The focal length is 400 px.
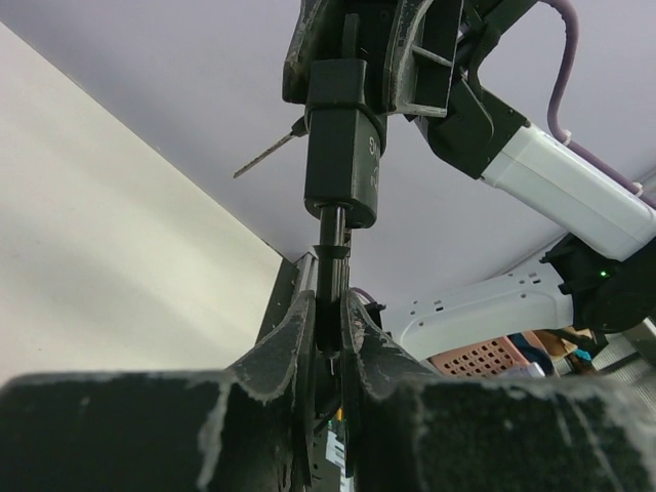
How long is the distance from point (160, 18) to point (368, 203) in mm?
611

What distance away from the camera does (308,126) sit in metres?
0.136

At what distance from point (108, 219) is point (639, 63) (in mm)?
744

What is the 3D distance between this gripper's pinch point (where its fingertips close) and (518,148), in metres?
0.229

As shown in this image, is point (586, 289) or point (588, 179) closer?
point (588, 179)

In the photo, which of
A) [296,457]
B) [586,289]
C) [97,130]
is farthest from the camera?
[97,130]

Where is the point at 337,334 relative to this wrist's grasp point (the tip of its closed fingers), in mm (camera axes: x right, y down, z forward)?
(3, 10, -17)

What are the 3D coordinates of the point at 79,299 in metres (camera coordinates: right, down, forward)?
(-0.239, 0.051, 0.372)

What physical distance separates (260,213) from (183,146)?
6.83 inches

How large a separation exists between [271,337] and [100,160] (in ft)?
1.687

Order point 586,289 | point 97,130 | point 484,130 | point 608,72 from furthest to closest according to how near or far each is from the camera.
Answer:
point 608,72, point 97,130, point 586,289, point 484,130

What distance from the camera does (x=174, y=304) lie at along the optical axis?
454 millimetres

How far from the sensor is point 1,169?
39.5cm

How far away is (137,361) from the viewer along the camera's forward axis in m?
0.377

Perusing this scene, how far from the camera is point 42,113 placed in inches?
19.00

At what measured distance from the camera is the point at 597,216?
0.339 meters

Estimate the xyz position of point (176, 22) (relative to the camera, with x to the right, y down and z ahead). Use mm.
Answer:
(-232, -328, 583)

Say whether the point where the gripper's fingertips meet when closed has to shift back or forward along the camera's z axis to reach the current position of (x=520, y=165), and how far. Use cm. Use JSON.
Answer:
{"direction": "forward", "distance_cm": 16.2}

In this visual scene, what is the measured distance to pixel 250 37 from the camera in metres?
0.586

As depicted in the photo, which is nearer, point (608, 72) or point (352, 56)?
point (352, 56)

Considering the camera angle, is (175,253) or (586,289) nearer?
(586,289)

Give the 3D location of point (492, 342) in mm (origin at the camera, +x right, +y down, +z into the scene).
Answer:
(313, 194, 789)

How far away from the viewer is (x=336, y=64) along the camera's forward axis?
0.129 metres

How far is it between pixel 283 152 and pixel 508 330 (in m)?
0.445

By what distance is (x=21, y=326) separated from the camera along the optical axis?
32.1 centimetres

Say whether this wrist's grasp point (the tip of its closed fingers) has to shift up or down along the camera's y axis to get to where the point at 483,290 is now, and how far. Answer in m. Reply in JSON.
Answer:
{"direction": "down", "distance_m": 0.029}

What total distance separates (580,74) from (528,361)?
0.517 meters
